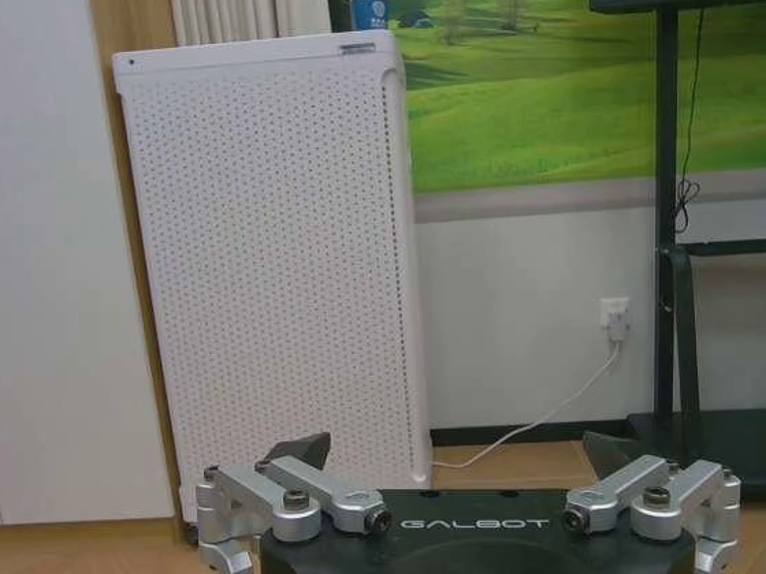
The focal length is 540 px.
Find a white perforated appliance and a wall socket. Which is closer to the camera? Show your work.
White perforated appliance: at (271, 264), depth ≈ 109.2 cm
Wall socket: at (616, 316), depth ≈ 154.5 cm
Comparison: 109.2 < 154.5
Answer: white perforated appliance
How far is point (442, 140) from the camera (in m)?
1.50
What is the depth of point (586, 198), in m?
1.51
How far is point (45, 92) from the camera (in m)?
1.04
